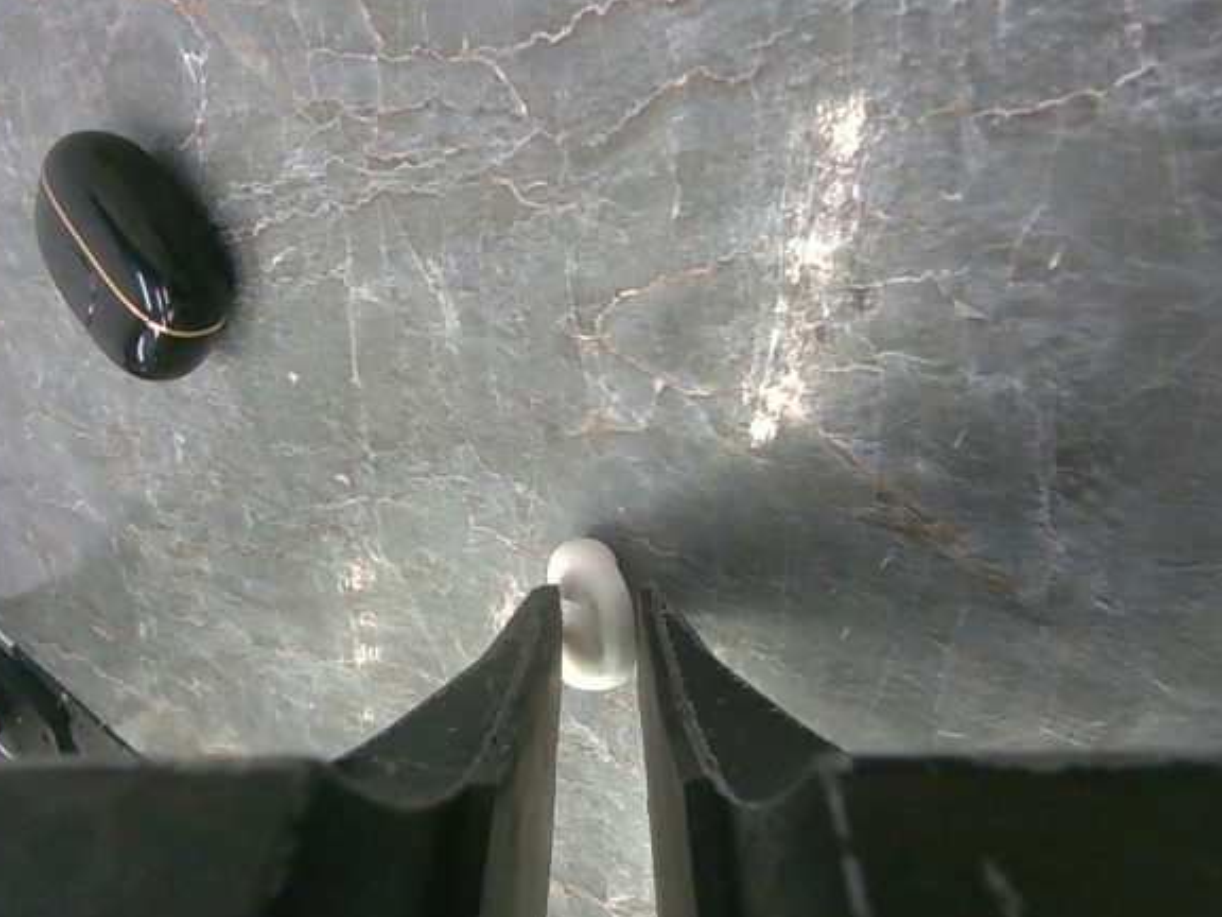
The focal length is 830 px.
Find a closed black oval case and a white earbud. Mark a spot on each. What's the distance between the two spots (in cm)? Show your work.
Closed black oval case: at (134, 253), depth ≈ 17.7 cm
White earbud: at (590, 616), depth ≈ 15.3 cm
Gap across the image ≈ 12.4 cm
Depth gap = 17.7 − 15.3 = 2.4 cm
Straight-line distance = √(gap across the image² + depth gap²) = √(12.4² + 2.4²) = 12.6 cm
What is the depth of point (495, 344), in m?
0.155
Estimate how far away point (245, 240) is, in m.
0.186
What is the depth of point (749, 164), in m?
0.116
